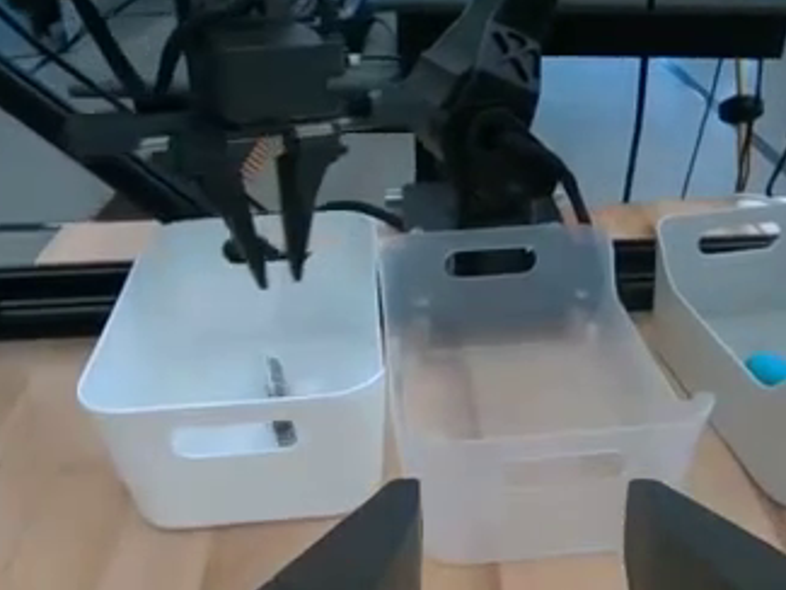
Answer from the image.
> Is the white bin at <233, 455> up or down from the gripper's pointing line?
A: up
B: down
B: down
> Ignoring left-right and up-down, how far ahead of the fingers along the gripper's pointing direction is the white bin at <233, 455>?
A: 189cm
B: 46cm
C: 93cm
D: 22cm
D: 22cm
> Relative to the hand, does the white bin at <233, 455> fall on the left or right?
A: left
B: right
A: left
